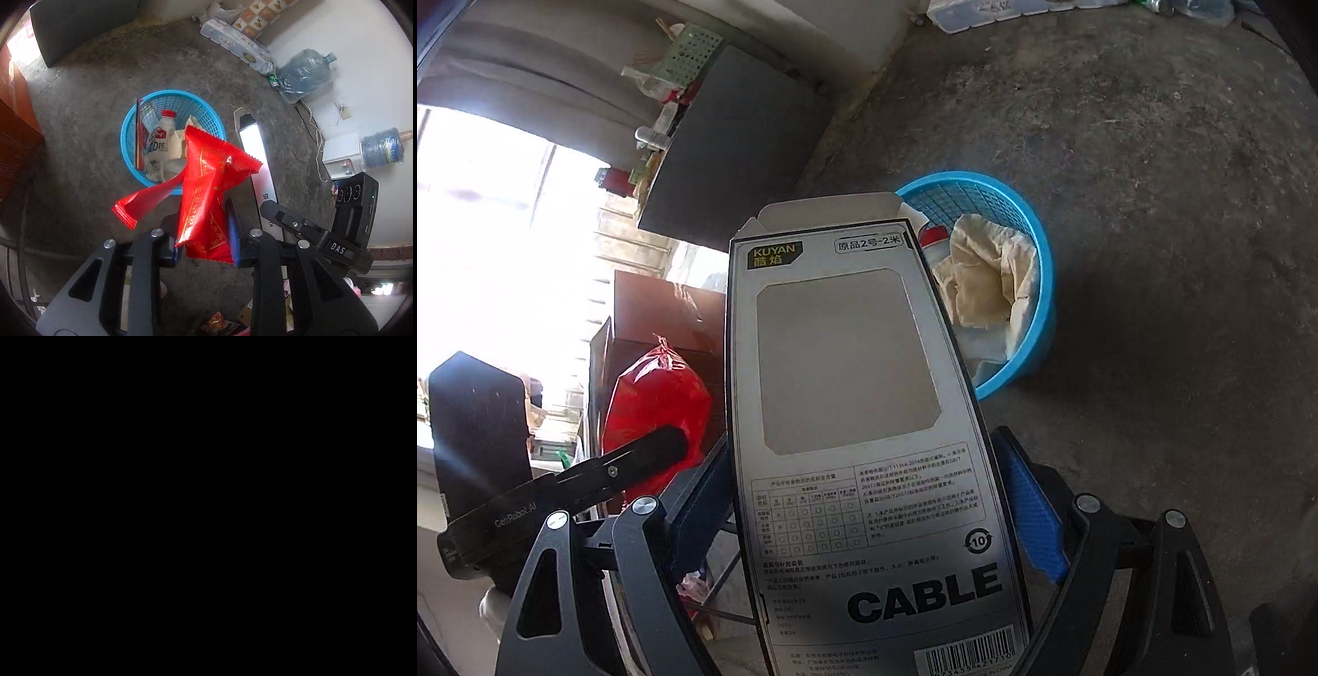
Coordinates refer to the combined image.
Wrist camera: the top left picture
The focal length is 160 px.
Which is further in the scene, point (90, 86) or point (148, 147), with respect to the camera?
point (90, 86)

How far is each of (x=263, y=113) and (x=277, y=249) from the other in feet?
2.80

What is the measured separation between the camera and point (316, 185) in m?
0.97

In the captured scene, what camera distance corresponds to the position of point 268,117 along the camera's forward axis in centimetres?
81.7

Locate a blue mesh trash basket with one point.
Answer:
(128, 124)

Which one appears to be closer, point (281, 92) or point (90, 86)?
point (90, 86)

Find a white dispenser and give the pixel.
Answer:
[340, 154]

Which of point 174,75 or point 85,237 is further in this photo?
point 174,75

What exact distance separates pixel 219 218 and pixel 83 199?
0.53 meters

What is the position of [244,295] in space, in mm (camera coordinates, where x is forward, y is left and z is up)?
(590, -188, -663)

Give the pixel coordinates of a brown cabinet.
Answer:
(15,129)

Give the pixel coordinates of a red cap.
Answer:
(168, 113)

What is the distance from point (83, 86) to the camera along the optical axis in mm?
431

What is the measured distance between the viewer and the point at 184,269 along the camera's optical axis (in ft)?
1.65

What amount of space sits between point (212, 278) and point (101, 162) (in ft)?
2.04

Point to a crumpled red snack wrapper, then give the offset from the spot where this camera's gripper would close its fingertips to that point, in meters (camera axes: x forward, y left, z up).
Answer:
[206,186], offset (-0.042, 0.000, 0.023)

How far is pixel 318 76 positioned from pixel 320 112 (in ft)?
1.52

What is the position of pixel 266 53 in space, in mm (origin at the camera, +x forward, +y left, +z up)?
(816, -388, 736)

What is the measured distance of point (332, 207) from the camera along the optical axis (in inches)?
42.96

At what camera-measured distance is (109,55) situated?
489mm

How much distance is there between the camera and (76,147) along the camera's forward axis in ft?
1.34

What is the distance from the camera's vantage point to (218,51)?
754mm
